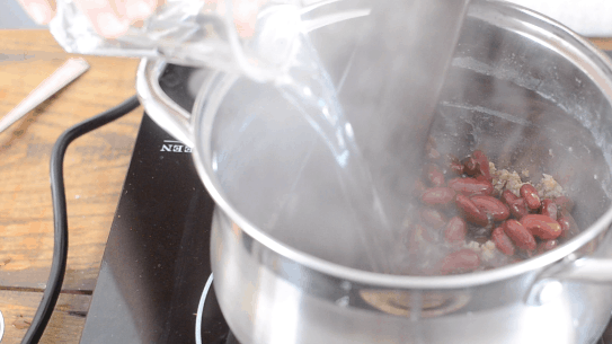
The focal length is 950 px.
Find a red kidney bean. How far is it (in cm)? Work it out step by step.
Position in the image: (541, 226)
Endpoints: (521, 219), (560, 234)
Apparent size = √((560 − 521)² + (234 − 219)²) = 42 px
Physical size ≈ 2.0 cm
Distance = focal length × physical size ÷ apparent size = 950 × 2.0 ÷ 42 = 45.2 cm
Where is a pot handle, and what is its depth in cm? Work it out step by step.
Position in the image: (161, 102)
Endpoints: (140, 61), (189, 147)
Apparent size = √((189 − 140)² + (147 − 61)²) = 99 px
Physical size ≈ 3.9 cm
Distance = focal length × physical size ÷ apparent size = 950 × 3.9 ÷ 99 = 37.4 cm
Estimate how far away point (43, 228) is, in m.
0.48
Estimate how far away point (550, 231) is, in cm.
44.1
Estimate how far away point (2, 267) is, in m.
0.47
